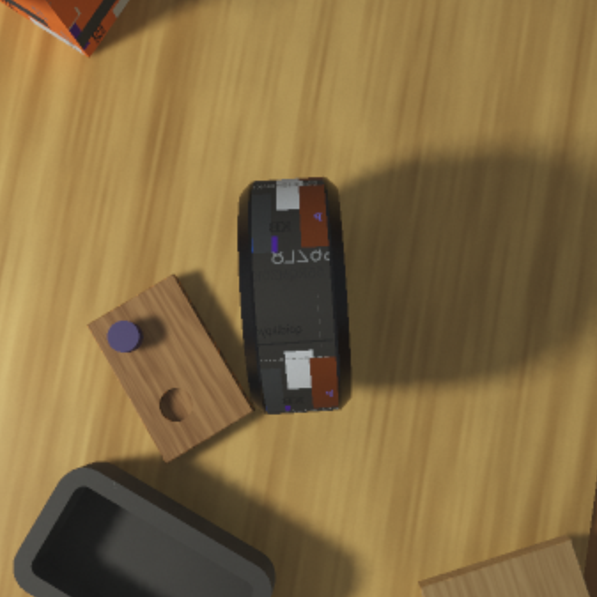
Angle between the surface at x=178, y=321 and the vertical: 90 deg
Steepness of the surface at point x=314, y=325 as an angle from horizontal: 19 deg
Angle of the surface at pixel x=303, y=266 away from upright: 81 deg
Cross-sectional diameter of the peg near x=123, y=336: 1.2 centimeters
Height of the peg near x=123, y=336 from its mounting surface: 0.9 centimeters
